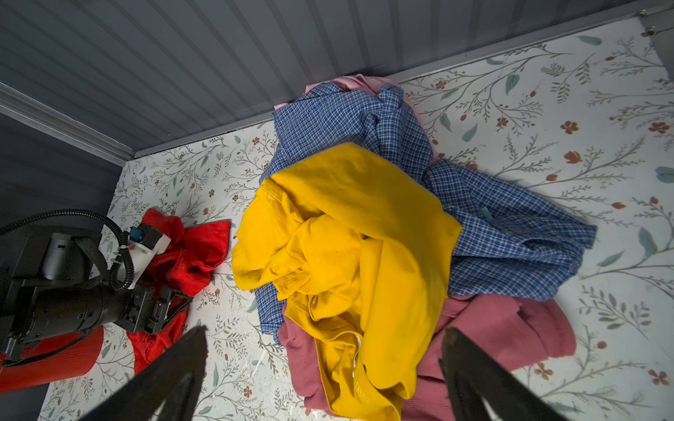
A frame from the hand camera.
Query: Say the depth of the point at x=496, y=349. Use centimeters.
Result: 23.4 cm.
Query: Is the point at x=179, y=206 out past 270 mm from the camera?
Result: Yes.
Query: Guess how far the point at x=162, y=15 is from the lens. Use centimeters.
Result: 37.4 cm.
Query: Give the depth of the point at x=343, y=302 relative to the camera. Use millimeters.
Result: 256 mm.
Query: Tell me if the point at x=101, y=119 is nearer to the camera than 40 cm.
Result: No.
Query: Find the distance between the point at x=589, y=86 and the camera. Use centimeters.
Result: 30.1 cm.
